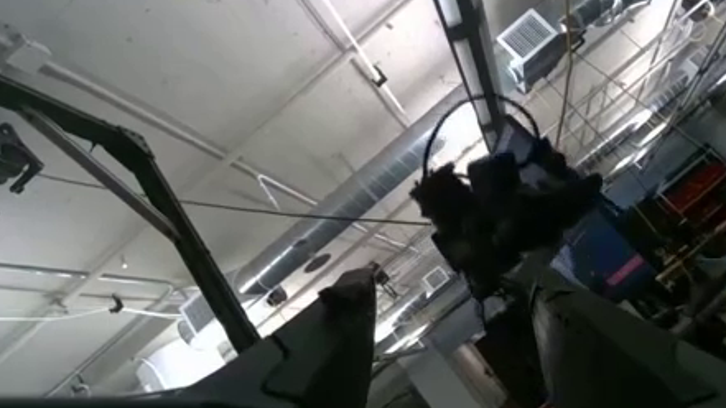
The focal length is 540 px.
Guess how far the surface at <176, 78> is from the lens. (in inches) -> approximately 104.8 in
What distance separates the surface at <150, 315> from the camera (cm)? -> approximately 409.4 cm
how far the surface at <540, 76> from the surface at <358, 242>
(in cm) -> approximately 207.6 cm
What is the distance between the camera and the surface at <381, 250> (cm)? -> approximately 505.8 cm
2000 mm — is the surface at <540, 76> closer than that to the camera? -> no
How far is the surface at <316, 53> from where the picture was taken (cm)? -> approximately 304.5 cm
